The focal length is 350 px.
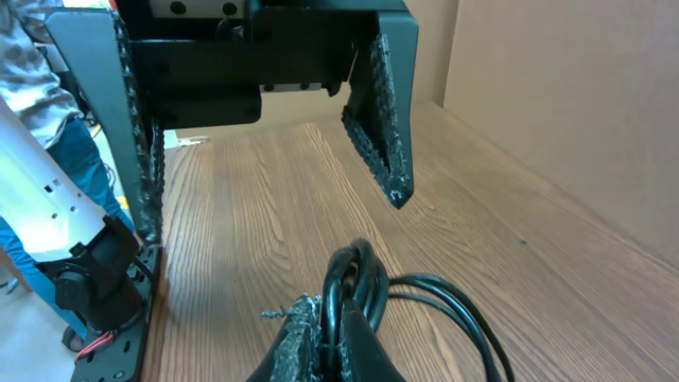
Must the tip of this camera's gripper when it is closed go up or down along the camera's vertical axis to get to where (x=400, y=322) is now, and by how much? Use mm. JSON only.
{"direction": "down", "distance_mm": 141}

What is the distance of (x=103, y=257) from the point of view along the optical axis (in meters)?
0.38

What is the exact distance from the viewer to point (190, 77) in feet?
0.51

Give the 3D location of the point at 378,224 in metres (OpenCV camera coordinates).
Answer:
(0.074, 0.063, 0.616)

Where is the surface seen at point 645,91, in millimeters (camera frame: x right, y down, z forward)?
(455, -143, 502)

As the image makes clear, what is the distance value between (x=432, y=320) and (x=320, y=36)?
0.41 m

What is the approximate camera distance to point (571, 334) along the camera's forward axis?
0.43 m

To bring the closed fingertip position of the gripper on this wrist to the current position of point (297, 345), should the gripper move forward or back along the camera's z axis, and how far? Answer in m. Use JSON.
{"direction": "back", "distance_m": 0.028}

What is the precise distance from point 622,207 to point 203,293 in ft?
2.24

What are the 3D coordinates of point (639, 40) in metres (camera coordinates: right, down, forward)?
(0.443, -0.217, 0.500)

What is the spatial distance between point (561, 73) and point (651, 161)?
0.22 meters

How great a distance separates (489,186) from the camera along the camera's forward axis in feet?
2.28

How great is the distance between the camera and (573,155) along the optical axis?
2.084 feet

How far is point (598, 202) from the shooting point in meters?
0.60

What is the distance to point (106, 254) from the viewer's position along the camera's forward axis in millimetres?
379

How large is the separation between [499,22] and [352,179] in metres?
0.48

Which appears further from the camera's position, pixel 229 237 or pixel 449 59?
pixel 449 59

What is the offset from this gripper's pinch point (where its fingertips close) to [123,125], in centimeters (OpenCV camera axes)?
(-6.8, -5.5, 1.4)

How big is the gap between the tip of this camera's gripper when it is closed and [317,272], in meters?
0.45

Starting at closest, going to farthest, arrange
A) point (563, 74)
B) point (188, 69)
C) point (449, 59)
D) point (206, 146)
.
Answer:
point (188, 69) → point (563, 74) → point (206, 146) → point (449, 59)

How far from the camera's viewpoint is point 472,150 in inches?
32.12

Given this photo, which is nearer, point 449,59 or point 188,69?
point 188,69

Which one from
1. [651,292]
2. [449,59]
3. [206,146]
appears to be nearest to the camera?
[651,292]

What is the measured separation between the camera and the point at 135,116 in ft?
0.37

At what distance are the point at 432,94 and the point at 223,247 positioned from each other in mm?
788

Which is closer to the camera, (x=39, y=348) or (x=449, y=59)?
(x=449, y=59)

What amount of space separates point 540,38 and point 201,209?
738 millimetres
